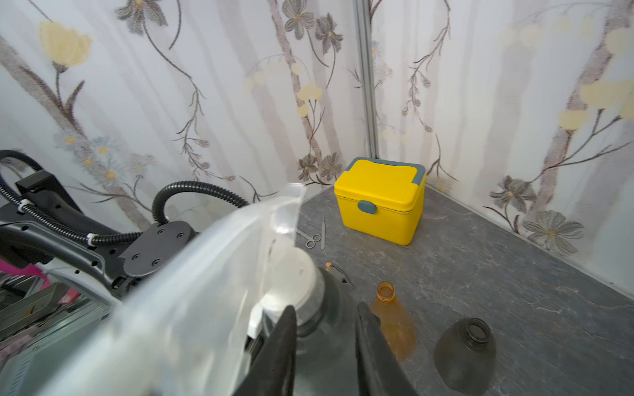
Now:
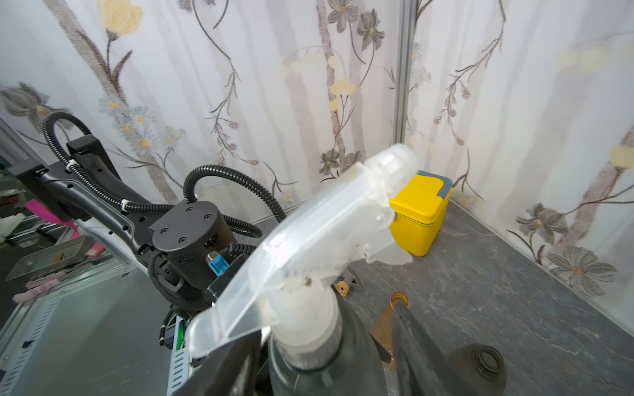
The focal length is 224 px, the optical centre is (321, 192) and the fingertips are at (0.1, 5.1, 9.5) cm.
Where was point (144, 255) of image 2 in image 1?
[118, 289]
